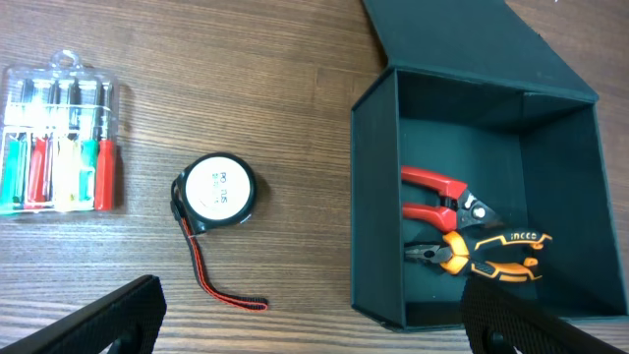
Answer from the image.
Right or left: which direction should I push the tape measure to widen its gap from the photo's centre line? Left.
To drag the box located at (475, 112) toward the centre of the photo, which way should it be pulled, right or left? Left.
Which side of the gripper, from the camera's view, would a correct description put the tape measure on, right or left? Left.
